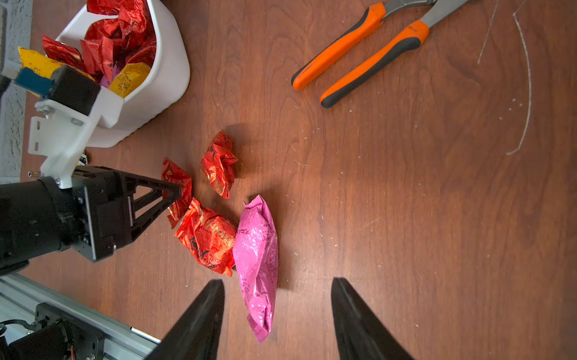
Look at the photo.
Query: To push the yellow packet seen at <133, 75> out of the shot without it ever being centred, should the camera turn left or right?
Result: right
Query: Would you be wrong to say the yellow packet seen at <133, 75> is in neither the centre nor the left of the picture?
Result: yes
